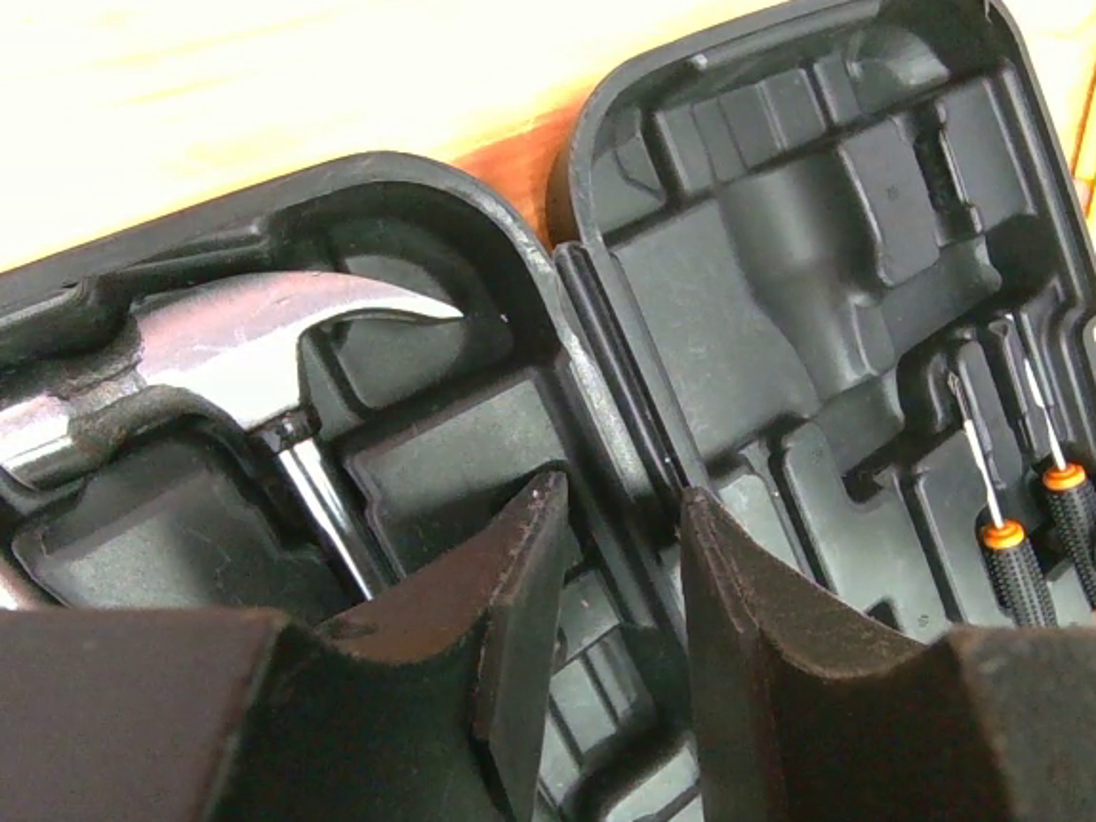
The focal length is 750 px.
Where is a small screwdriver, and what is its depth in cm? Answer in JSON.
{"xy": [1077, 515], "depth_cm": 22.0}
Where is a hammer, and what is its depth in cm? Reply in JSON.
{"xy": [214, 349], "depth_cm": 12.2}
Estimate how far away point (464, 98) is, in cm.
16.2
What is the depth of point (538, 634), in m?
0.105
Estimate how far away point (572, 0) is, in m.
0.173
